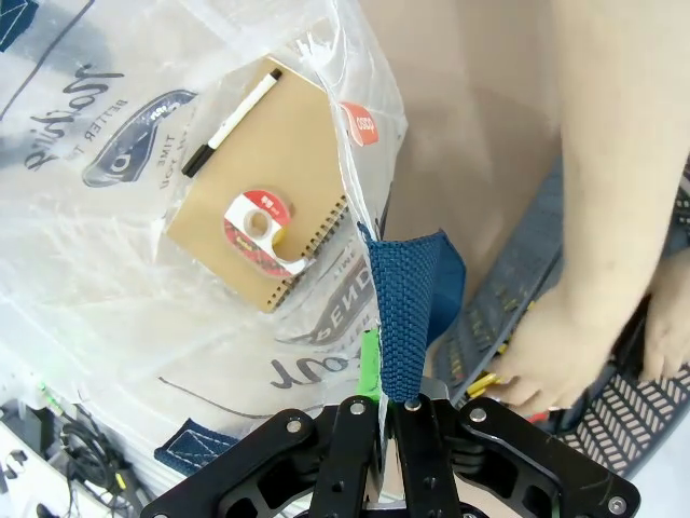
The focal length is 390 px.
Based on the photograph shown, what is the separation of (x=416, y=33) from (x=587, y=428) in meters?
0.462

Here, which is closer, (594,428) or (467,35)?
(467,35)

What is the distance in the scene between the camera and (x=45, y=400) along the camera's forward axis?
605 mm

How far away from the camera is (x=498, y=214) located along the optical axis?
0.345m

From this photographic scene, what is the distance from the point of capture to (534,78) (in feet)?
1.015

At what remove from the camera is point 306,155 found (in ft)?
1.094

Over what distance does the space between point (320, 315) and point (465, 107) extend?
24.2cm

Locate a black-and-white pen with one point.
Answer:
[231, 124]

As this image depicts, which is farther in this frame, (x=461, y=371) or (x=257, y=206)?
(x=257, y=206)

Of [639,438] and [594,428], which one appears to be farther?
[594,428]

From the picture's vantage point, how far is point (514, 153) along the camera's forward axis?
1.082 feet

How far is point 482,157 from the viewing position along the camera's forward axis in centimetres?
33.5

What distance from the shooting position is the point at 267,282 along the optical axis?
362 millimetres

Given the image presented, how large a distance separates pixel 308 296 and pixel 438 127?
20.2cm

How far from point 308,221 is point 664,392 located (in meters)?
0.387

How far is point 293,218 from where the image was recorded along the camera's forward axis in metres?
0.341

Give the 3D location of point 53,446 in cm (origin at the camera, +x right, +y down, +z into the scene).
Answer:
(-75.2, 46.2, 71.8)

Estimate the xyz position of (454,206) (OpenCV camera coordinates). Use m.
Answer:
(0.101, -0.055, 0.349)
